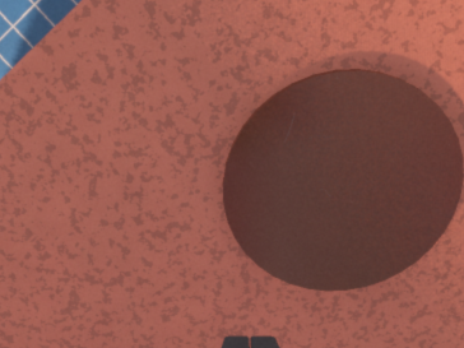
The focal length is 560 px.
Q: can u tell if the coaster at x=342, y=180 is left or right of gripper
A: Right.
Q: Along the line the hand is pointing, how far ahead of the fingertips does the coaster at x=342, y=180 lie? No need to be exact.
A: 0.09 metres.
